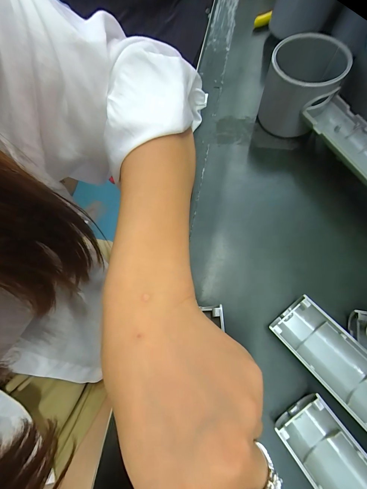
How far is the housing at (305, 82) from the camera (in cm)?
19.1
